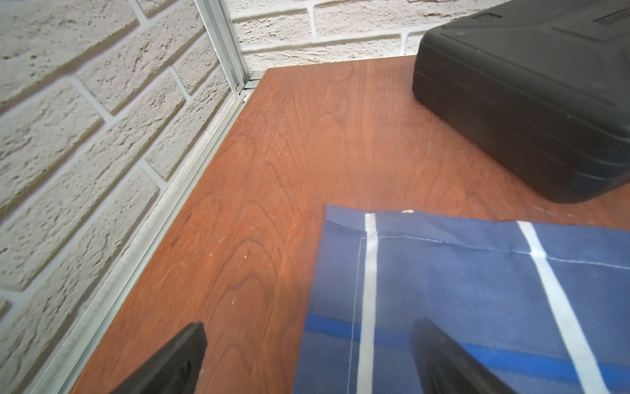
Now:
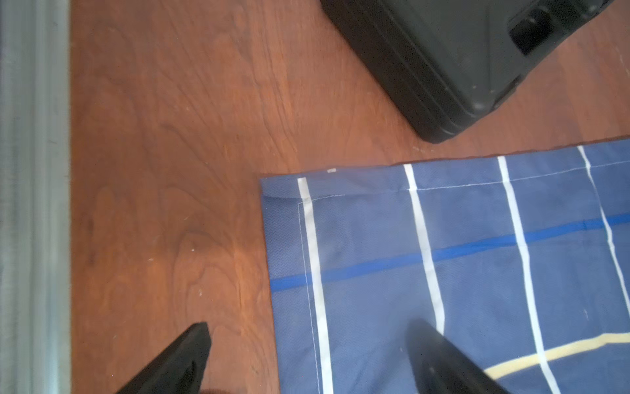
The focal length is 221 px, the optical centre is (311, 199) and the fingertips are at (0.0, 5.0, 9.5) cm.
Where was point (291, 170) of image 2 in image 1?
[361, 206]
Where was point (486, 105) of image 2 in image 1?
out of view
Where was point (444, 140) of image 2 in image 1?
[589, 198]
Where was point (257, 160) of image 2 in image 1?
[329, 193]
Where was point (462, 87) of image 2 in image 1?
[596, 110]
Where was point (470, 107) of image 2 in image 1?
[618, 130]
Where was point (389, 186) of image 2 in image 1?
[494, 242]
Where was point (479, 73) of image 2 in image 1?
[623, 93]
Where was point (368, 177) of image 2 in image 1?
[458, 225]
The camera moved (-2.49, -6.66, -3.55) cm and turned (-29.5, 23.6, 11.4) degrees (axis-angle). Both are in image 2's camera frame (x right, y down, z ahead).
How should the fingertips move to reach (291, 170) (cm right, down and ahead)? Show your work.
Match in image 1: (361, 206)
Lens distortion: small
Corrected for the turn = (361, 206) rotated by (29.5, -23.6, -11.4) degrees = (255, 80)
Disparity in y = 80 - 170 = -90 px
Pixels from centre = 80 - 199 = -119 px
Depth = (focal length × move down - pixels from centre × move ahead) / disparity = (221 × (-6.66) - (-119) × (-3.55)) / (-90) = (-1471.86 - 422.45) / (-90) = -1894.31 / (-90) = 21.0 cm
Right of the camera ≈ -1.9 cm
Down from the camera ≈ -2.5 cm
From the fingertips = (right, down, depth) - fingertips = (-1.9, -2.5, 21.0) - (0.0, 5.0, 9.5) = (-1.9, -7.5, 11.5) cm
If I closed now, would that point be between the fingertips? no
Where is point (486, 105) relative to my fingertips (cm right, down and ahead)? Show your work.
Match in image 1: out of view, so can't triangulate
Depth by eye ≈ 16.7 cm
Right of the camera ≈ 13.3 cm
Down from the camera ≈ -6.7 cm
From the fingertips = (right, down, depth) - fingertips = (13.3, -6.7, 16.7) - (0.0, 5.0, 9.5) = (13.3, -11.7, 7.2) cm
If I closed now, would that point be between the fingertips? no
